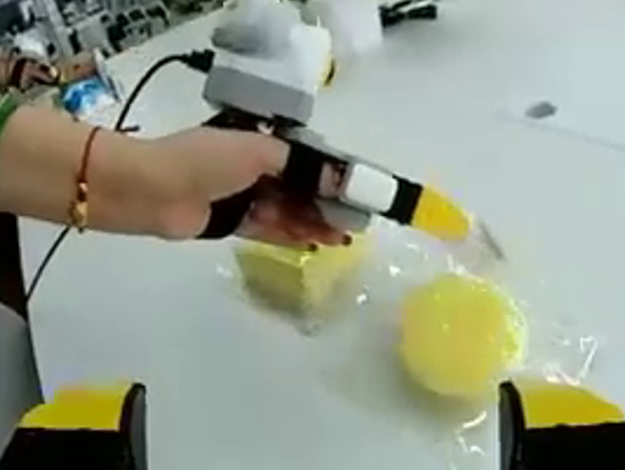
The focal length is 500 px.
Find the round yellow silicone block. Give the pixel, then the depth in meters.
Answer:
[461, 332], 0.273 meters

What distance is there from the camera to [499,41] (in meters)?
0.747

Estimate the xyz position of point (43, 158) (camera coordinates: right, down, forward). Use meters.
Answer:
(-0.147, -0.038, 0.241)

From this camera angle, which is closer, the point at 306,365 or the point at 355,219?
the point at 355,219

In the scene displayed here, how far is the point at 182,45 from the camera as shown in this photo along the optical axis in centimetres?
143.4

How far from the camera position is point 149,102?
1.017 m

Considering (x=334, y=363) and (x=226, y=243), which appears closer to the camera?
(x=334, y=363)

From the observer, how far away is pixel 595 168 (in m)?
0.420

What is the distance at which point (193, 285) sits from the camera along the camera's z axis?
465 mm

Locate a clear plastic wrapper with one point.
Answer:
[541, 372]

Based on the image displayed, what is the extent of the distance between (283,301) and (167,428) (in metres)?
0.142

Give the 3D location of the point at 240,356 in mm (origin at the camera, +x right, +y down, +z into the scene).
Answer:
(-55, 95, 377)

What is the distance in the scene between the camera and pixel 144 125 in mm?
901

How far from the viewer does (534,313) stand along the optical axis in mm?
322

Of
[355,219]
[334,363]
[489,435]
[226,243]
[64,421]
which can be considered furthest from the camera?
[226,243]

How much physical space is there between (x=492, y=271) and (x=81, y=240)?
50.0 cm

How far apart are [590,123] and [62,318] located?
61.2 centimetres

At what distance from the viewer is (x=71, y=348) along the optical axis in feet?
1.419

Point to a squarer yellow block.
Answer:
(299,271)

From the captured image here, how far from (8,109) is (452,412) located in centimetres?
31.6
